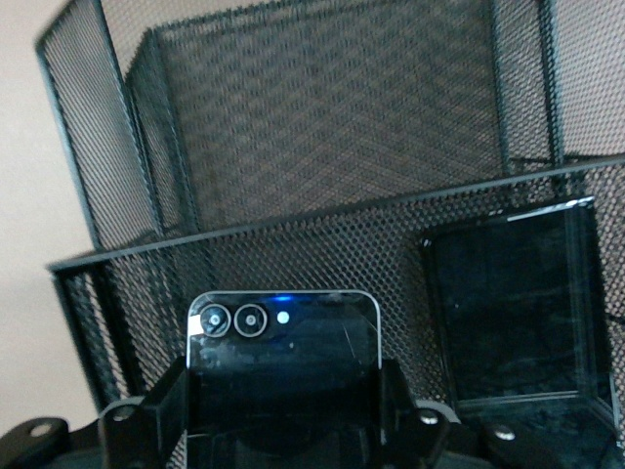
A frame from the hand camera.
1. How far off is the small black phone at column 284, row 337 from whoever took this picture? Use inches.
5.7 inches
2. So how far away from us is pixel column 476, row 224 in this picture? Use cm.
15.2 centimetres
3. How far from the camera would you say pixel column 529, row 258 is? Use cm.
15.4 centimetres
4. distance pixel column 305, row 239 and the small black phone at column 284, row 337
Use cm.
14.5 centimetres
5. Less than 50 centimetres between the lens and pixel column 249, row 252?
yes
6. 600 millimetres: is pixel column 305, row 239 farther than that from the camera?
no
